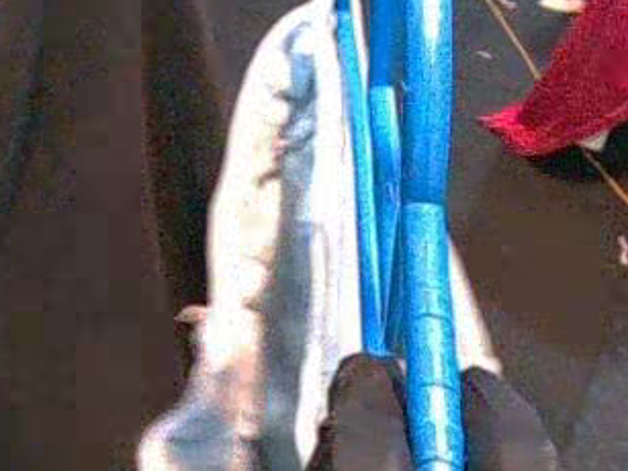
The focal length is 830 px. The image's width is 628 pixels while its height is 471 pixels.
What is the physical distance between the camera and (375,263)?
121 millimetres

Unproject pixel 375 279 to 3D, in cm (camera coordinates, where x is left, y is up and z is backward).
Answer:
(-0.9, -0.6, -11.9)

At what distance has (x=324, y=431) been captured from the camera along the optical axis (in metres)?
0.080

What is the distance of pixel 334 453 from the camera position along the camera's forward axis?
7.5cm

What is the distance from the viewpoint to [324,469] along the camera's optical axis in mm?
74

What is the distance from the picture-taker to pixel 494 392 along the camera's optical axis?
0.085 meters

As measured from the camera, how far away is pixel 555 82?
130.7cm

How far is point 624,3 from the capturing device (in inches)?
44.27

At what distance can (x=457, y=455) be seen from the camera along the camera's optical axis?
0.080 metres

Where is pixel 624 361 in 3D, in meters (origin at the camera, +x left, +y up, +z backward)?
(-0.424, -0.172, -1.099)

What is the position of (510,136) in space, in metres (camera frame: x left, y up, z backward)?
(-0.336, 0.168, -1.415)

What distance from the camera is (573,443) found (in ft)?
3.284
